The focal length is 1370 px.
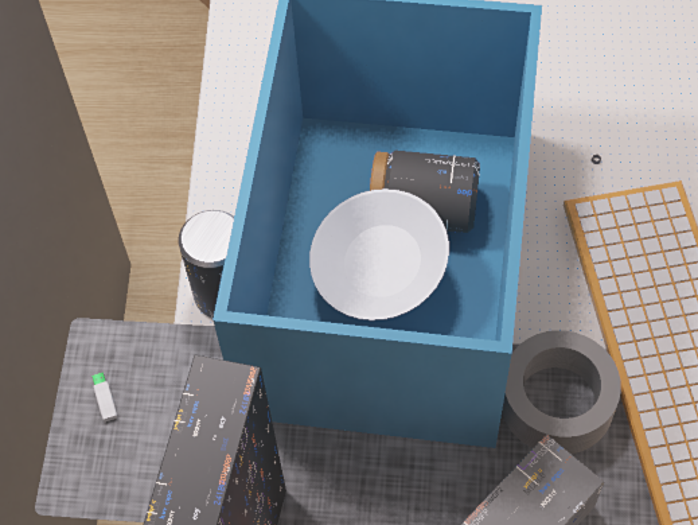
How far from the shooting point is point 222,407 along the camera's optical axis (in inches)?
42.59

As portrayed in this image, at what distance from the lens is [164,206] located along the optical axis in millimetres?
2538

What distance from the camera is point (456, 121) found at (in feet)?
5.019

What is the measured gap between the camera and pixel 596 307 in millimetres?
1426

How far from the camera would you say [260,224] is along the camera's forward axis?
1.337m

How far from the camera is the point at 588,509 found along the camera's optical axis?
4.300 feet

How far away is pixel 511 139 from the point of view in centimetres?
154.0

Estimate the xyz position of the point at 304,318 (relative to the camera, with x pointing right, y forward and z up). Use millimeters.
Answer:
(-47, 1440, -58)

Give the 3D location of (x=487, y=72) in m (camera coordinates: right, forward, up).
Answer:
(0.145, 1.444, 0.199)

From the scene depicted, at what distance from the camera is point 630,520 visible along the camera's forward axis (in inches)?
52.24

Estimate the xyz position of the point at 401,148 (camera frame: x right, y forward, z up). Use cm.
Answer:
(5.9, 153.9, 12.7)

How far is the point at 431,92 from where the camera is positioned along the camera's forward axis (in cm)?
148.8
